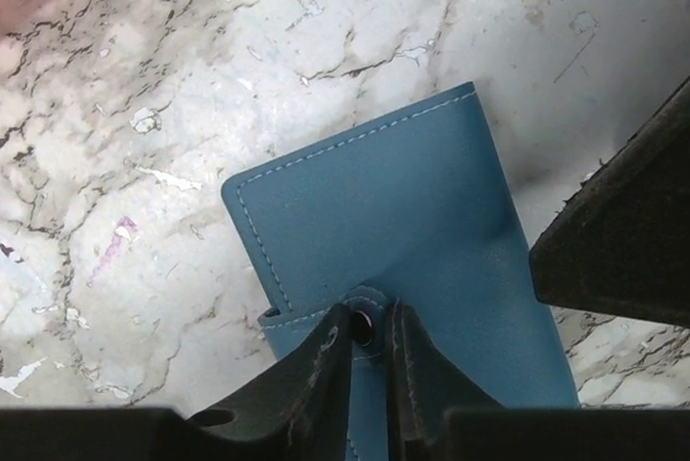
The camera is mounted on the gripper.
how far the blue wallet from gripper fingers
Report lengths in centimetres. 2.8 centimetres.
